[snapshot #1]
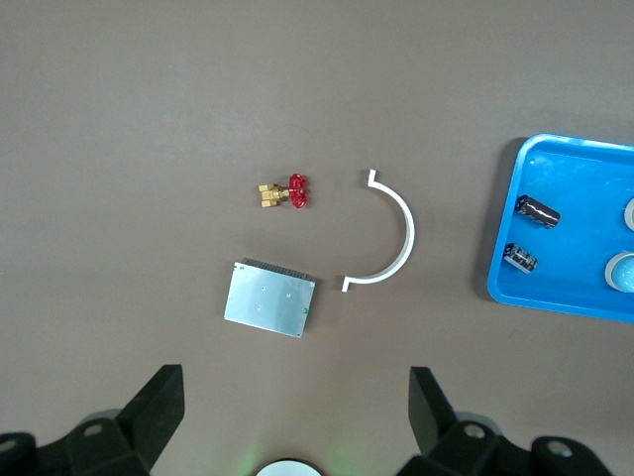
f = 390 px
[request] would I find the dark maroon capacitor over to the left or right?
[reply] right
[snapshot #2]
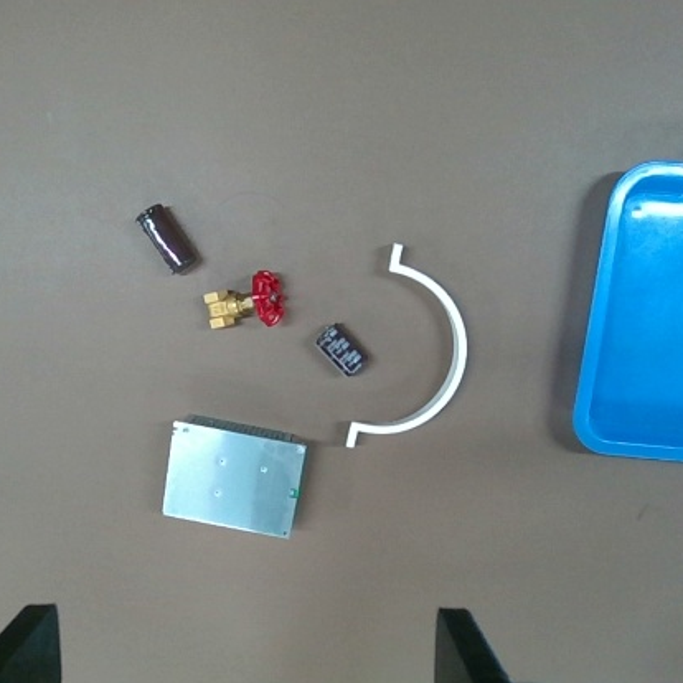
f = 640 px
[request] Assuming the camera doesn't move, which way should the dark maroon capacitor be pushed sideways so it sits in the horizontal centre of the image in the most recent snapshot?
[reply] right
